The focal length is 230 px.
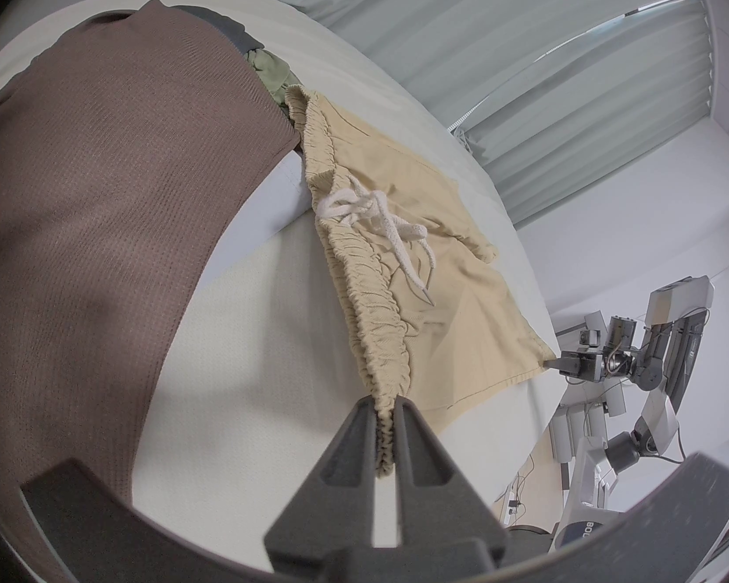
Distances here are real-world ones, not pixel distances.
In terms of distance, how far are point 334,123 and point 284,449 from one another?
297mm

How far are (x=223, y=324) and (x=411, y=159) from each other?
39.5cm

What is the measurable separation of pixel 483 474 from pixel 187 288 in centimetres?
33.7

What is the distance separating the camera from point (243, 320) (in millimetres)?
127

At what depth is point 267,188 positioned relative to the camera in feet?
0.49

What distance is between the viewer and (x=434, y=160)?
0.52m

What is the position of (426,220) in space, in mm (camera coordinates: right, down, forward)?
(81, -94, 284)

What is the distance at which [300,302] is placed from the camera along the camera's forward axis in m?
0.15

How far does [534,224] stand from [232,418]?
2.44m

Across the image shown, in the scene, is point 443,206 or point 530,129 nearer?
point 443,206

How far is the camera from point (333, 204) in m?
0.14

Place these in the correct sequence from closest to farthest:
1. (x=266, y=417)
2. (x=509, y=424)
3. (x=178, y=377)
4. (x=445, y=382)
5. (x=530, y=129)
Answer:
(x=178, y=377) < (x=266, y=417) < (x=445, y=382) < (x=509, y=424) < (x=530, y=129)

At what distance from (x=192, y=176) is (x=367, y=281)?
0.12m

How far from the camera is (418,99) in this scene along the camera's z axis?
3.154 ft

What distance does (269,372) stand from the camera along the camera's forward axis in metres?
0.13

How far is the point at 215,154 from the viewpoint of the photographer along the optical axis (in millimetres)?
113

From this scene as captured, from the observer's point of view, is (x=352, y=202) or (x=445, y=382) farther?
(x=445, y=382)

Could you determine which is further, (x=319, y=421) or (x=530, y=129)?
(x=530, y=129)

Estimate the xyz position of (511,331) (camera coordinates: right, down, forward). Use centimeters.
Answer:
(26.1, 7.3, 35.5)

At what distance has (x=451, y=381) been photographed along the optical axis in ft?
0.70

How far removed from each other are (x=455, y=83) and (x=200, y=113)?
134.9 cm

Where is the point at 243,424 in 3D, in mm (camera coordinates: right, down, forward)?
(-66, 72, 106)

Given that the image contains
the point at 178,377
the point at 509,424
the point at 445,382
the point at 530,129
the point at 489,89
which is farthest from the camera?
the point at 530,129
